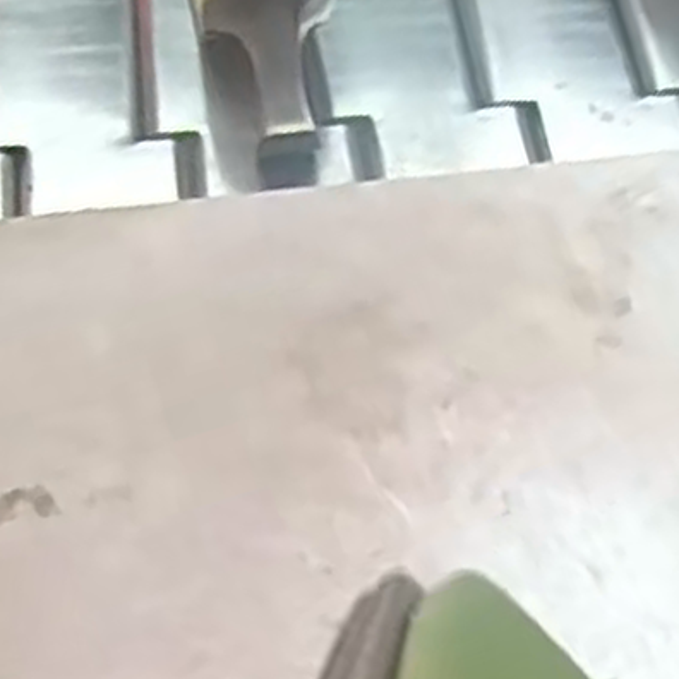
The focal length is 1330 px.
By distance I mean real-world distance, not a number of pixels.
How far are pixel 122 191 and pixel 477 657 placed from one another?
12.74 inches

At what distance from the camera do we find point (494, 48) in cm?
52.6

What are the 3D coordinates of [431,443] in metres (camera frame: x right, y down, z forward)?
(0.025, 0.029, 0.365)

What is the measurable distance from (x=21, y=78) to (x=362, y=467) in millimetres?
237

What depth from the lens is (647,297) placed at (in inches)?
15.59

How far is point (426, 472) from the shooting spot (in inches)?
14.19

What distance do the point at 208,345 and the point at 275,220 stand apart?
0.154ft

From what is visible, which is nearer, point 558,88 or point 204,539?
point 204,539

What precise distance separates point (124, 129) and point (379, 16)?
112mm

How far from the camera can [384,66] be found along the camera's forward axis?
51.8 cm

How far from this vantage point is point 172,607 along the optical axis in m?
0.342

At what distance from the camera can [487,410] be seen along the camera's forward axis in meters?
0.370

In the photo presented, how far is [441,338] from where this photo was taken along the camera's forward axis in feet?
1.259

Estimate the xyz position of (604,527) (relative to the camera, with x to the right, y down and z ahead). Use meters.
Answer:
(0.070, 0.050, 0.352)

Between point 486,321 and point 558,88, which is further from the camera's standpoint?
point 558,88

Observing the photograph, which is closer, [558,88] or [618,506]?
[618,506]

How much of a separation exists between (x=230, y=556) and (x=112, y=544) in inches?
1.24

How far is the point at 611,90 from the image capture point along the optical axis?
20.28 inches

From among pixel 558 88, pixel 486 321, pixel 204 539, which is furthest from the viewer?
pixel 558 88

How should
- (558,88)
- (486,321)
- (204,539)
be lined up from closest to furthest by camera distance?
(204,539), (486,321), (558,88)

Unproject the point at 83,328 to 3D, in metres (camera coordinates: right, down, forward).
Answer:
(-0.074, -0.003, 0.382)

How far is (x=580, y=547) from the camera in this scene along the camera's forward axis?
34.9 centimetres

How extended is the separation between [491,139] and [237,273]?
0.144m
